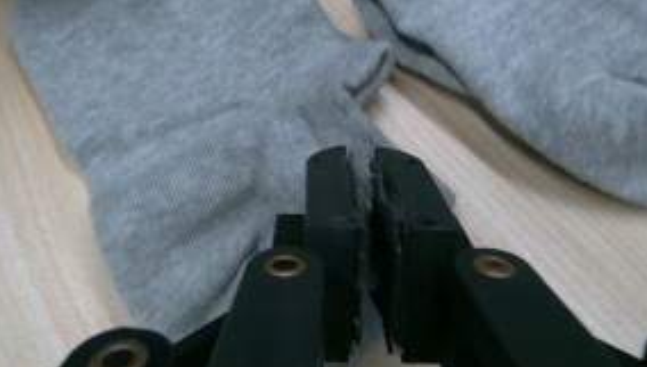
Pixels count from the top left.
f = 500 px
### Depth estimate for the point at (461,217), please.
[a] 77 mm
[b] 118 mm
[c] 33 mm
[d] 50 mm
[b] 118 mm

### need distance the point at (37,343) to the point at (297,340)
[a] 41 mm
[b] 158 mm
[c] 21 mm
[d] 81 mm
[d] 81 mm

### Which one is less deep in the scene, the point at (37,343) or the point at (192,352)?
[a] the point at (37,343)
[b] the point at (192,352)
[b] the point at (192,352)

